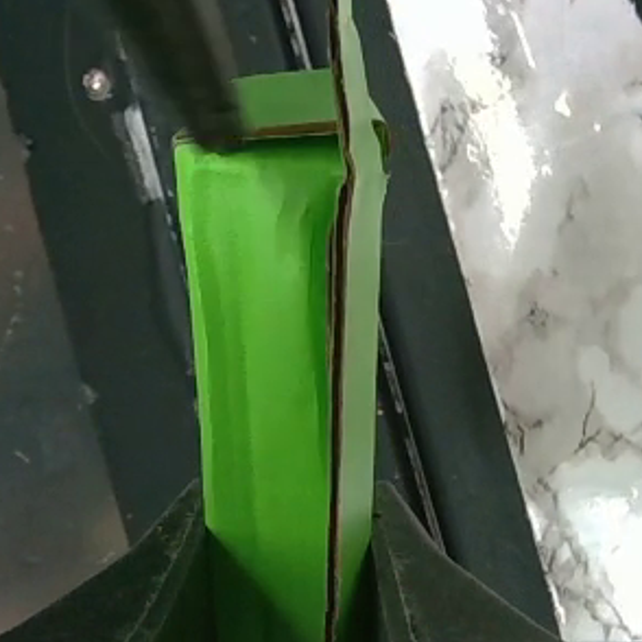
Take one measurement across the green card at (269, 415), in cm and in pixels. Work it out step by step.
Physical span ≈ 2.3 cm
Edge pixels: (199, 415), (374, 415)
Span in the image = 374 - 199 = 175 px
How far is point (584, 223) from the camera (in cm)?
24.8
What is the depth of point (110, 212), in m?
0.325
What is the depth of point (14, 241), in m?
0.350
